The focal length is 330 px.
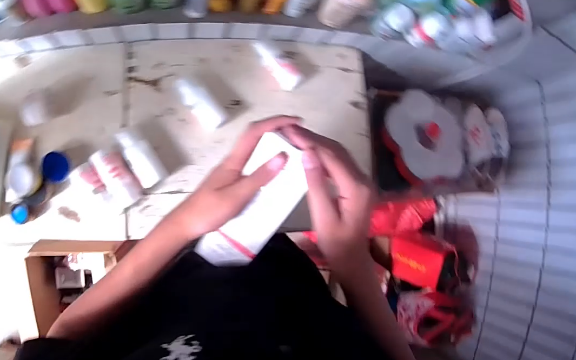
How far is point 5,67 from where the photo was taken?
1.535 feet

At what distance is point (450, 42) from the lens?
66.9 cm

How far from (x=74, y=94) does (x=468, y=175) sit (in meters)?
1.067

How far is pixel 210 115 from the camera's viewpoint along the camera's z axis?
22.67 inches

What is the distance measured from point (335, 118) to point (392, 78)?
0.389 meters

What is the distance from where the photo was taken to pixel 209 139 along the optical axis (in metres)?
0.588

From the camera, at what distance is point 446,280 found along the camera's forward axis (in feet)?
3.681

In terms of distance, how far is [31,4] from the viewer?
386 mm

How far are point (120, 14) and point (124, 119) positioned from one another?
0.202m

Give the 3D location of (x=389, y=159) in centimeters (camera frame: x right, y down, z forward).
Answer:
(26.9, -5.1, 84.6)

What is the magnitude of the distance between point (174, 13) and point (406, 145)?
0.625m

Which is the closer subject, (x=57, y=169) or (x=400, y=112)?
(x=57, y=169)

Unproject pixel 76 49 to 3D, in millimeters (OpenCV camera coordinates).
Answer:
(-410, -271, 530)

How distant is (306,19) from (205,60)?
8.68 inches

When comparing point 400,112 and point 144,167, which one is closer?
point 144,167

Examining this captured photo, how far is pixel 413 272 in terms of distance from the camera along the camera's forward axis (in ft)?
4.034

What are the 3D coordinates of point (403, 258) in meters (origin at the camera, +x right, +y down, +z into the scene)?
(0.485, 0.310, 1.284)

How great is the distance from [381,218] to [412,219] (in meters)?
0.223

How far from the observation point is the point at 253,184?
0.322 m

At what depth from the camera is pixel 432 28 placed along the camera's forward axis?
2.034 ft
